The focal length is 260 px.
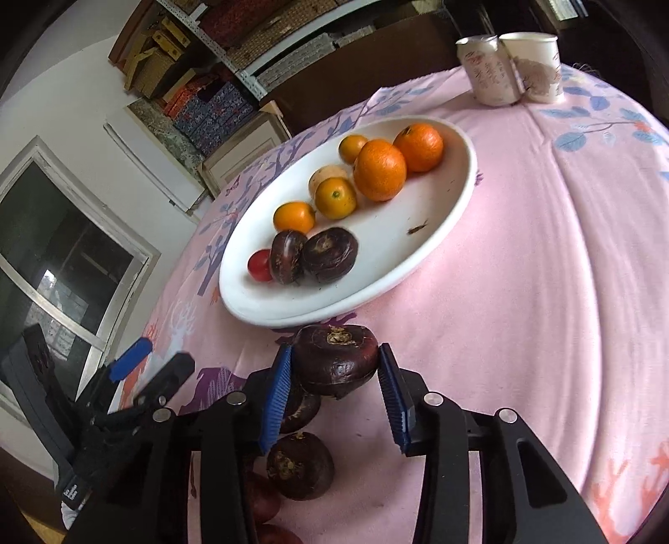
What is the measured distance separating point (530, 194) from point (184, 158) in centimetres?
168.7

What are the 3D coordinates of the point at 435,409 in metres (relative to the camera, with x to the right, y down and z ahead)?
(0.031, 0.039, 0.071)

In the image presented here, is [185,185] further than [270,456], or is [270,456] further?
[185,185]

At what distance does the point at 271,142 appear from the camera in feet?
3.483

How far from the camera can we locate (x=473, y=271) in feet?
0.446

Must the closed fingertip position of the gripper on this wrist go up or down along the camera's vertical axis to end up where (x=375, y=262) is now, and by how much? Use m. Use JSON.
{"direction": "up", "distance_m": 0.052}

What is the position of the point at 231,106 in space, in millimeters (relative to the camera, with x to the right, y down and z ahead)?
(-561, -955, 1044)

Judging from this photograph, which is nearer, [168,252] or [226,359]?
[226,359]

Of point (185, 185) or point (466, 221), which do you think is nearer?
point (466, 221)

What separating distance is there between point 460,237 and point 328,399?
0.132 meters

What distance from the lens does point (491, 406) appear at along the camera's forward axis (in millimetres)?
93

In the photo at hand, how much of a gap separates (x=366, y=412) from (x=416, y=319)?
60 mm

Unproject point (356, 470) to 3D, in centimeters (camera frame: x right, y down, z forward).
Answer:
(1.0, 9.7, 11.0)

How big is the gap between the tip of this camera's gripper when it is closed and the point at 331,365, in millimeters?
24

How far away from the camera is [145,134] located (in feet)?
3.219

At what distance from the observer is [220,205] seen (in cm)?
56.1

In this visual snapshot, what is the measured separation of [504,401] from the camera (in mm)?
90

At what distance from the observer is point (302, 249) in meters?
0.183

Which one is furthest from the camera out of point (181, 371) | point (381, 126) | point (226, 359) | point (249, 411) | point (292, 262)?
point (381, 126)

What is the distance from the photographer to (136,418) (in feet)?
0.322

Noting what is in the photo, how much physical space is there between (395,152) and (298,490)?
0.227 metres

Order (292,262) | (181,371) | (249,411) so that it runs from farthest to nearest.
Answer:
(292,262)
(181,371)
(249,411)

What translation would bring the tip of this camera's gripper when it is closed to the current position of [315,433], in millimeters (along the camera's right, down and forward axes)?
(-13, 51, 5)

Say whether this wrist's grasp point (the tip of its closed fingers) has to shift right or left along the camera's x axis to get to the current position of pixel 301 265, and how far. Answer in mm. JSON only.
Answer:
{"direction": "left", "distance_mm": 26}

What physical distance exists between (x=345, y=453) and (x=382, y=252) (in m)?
0.130

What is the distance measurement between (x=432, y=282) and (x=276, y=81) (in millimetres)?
1248

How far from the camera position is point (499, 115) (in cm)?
19.5
